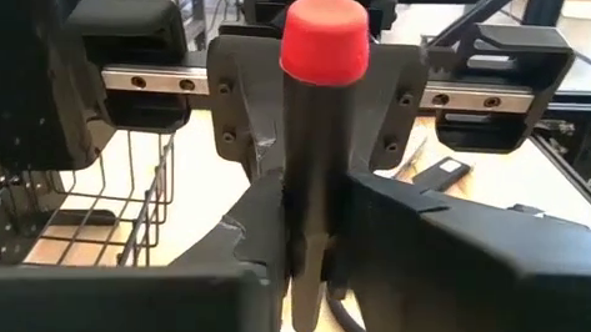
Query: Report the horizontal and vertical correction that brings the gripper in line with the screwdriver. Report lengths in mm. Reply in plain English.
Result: Approximately 4 mm to the left and 27 mm up.
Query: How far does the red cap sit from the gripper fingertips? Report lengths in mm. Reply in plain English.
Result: The red cap is 52 mm away.
